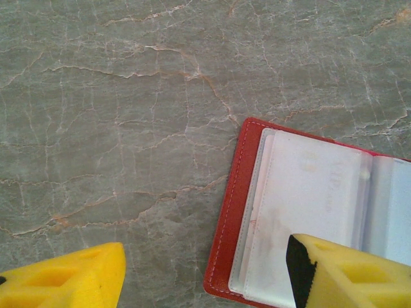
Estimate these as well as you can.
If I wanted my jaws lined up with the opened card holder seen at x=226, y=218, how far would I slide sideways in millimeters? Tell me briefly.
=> Estimate: 12 mm right.
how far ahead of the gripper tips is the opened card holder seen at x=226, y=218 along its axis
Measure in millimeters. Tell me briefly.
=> 47 mm along the approach axis.
